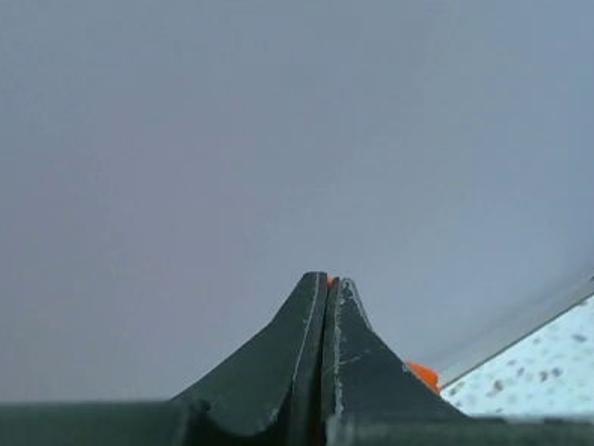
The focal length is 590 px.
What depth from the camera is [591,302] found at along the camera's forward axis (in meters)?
0.97

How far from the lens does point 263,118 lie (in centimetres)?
50.1

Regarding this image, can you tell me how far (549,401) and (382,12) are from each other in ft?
1.99

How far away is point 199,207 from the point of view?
0.52 metres

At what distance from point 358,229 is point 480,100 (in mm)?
201

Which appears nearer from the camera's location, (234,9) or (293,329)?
(293,329)

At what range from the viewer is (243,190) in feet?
1.74

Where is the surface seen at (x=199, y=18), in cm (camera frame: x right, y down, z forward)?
(-7.0, -14.9, 42.9)

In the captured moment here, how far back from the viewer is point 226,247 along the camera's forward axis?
554 mm

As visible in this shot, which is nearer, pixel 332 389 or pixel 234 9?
pixel 332 389

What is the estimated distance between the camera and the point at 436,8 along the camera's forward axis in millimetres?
540

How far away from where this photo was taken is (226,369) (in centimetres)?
8.9

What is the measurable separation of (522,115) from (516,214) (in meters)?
0.16

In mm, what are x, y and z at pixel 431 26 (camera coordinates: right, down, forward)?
(130, -190, 548)

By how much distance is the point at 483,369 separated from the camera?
86.9 centimetres

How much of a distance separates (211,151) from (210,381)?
1.379 ft

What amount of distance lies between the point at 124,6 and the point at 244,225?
22.2 centimetres

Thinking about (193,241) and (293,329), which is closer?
(293,329)

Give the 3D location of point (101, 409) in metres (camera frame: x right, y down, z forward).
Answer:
(-0.011, 0.011, 0.035)

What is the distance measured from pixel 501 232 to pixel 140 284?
497 millimetres

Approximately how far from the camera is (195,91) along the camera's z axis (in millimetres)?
457

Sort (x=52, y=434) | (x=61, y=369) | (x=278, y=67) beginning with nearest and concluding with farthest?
(x=52, y=434) → (x=278, y=67) → (x=61, y=369)

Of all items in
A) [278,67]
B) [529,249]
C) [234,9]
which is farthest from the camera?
[529,249]
